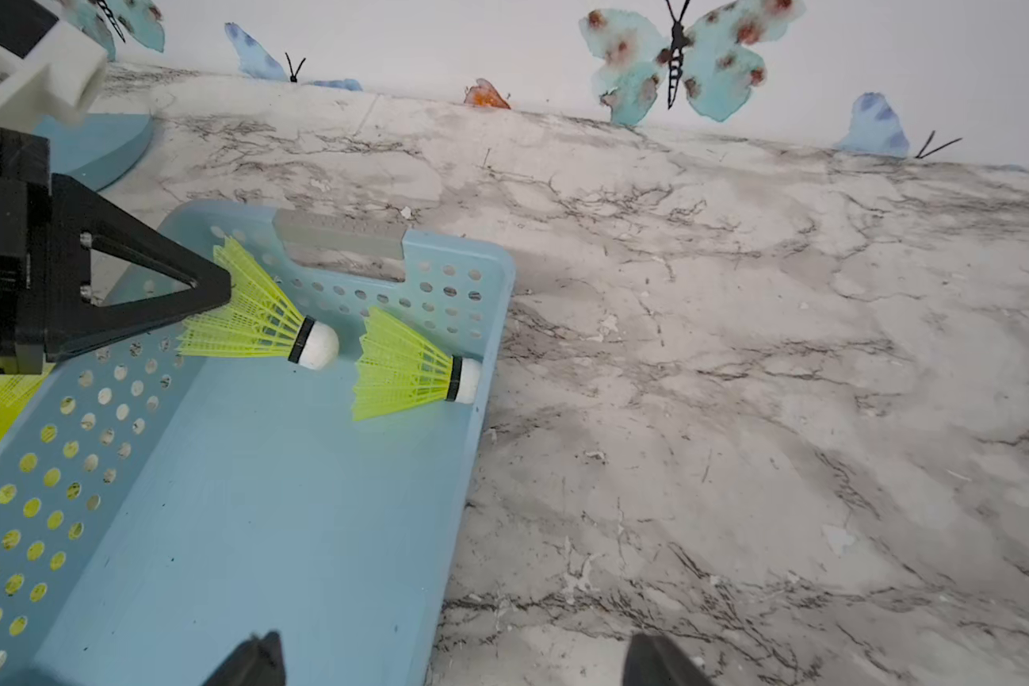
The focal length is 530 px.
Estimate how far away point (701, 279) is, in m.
0.372
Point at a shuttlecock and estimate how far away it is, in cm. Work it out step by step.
Position in the image: (406, 373)
Edge pixels: (357, 362), (480, 380)
Size in pixels = √((480 - 357)² + (380 - 362)²) = 124 px
Actual size ≈ 7.2 cm
Depth = focal length · actual size / size in pixels = 530 · 7.2 / 124 = 30.8 cm
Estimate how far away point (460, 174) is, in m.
0.447
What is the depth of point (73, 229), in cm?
21.0
